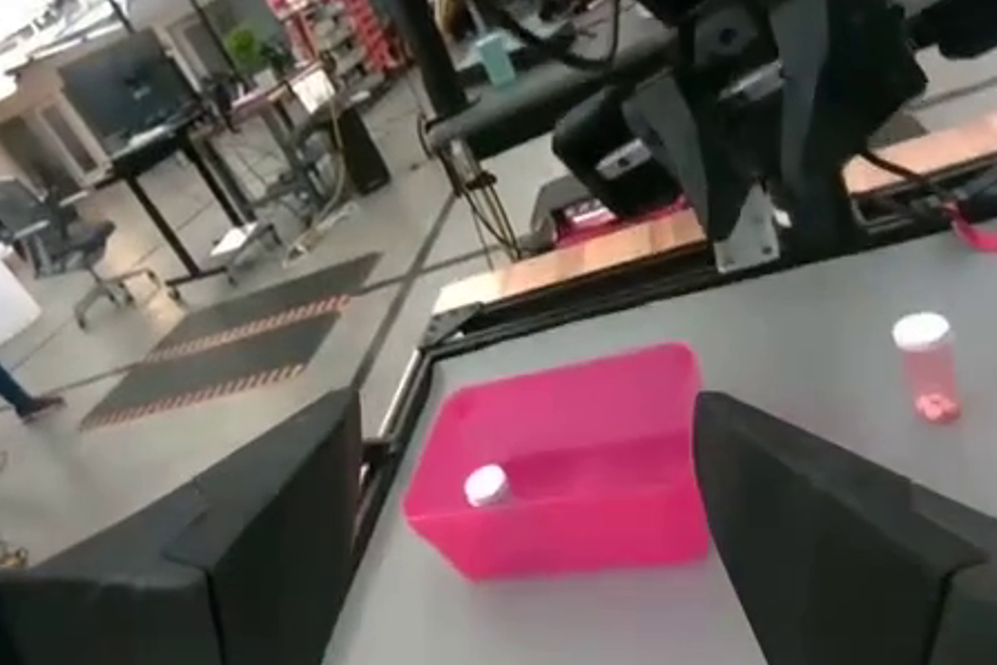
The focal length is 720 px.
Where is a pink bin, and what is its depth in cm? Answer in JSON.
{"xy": [583, 425], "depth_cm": 51.5}
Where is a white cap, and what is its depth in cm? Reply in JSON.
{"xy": [920, 331], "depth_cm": 38.8}
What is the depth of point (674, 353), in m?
0.468
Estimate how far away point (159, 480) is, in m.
2.615
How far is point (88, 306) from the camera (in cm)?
504.5
